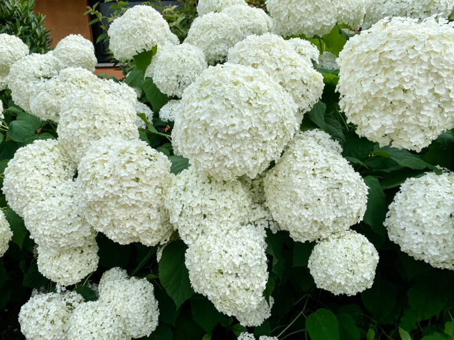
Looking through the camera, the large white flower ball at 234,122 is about 85cm away.
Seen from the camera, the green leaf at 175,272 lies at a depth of 102cm.
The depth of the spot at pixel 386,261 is 114cm.
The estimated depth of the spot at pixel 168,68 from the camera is 126cm.
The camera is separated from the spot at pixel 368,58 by 85cm.
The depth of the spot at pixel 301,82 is 96cm.
